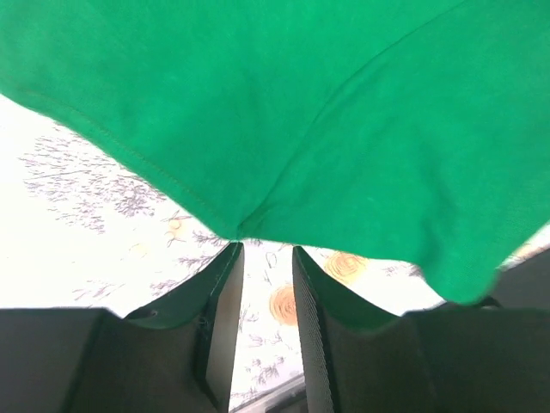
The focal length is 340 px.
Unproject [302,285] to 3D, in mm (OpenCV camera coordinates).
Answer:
(10, 22, 100)

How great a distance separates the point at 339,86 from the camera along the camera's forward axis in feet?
0.487

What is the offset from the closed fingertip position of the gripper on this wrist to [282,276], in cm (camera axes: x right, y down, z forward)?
(1.0, 2.2, 5.4)

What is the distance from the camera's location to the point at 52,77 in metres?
0.149

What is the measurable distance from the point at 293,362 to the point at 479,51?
215 mm

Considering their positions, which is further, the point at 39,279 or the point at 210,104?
the point at 39,279

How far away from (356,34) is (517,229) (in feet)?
0.439

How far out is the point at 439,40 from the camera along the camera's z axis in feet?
0.456

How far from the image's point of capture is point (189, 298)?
85mm

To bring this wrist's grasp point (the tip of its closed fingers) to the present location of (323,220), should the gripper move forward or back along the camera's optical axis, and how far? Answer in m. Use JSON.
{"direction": "forward", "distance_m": 0.030}

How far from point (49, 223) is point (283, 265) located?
135 mm

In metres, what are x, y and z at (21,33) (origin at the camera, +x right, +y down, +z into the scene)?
(-0.104, -0.074, 0.140)

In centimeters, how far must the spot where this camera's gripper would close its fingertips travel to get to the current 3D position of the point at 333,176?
5.1

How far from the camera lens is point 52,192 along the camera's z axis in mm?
179

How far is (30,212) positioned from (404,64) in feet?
0.672

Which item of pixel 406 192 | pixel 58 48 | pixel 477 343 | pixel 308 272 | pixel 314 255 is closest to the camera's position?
pixel 477 343

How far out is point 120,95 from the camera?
0.151m

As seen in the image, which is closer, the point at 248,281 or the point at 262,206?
the point at 262,206

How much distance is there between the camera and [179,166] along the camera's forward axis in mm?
166

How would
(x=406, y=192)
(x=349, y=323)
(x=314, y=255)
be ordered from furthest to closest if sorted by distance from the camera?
(x=314, y=255)
(x=406, y=192)
(x=349, y=323)

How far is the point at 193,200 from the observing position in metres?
0.176

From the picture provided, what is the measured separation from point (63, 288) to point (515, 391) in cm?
23.9

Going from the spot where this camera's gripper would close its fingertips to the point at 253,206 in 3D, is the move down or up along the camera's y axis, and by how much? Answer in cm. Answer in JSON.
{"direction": "up", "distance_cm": 2.0}

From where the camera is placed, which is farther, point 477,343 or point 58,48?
point 58,48

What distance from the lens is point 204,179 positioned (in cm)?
16.9

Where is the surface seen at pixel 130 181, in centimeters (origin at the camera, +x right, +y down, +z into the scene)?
(-7.2, -1.5, 17.4)
